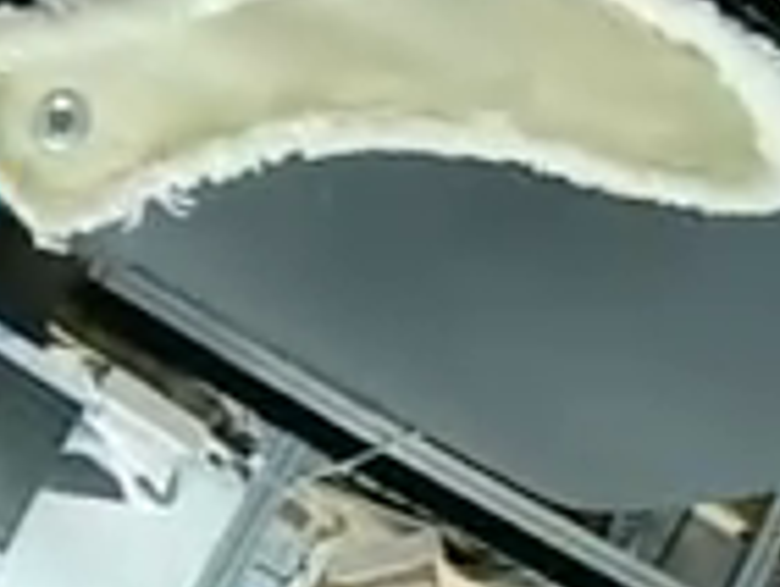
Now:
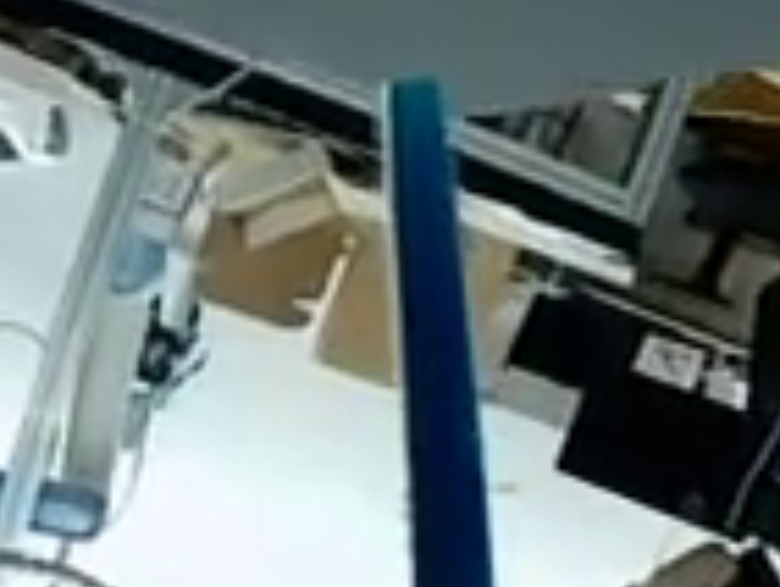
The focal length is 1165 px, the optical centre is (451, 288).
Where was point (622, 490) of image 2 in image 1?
out of view
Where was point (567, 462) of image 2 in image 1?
out of view
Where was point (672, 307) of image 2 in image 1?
out of view
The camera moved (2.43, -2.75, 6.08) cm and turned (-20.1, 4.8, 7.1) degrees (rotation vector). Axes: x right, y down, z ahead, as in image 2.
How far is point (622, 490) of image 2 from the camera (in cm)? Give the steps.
Match in image 1: out of view, so can't triangulate
Depth by eye ~ 312.3 cm
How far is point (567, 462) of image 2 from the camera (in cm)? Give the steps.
Match in image 1: out of view, so can't triangulate
Depth by eye ~ 318.1 cm
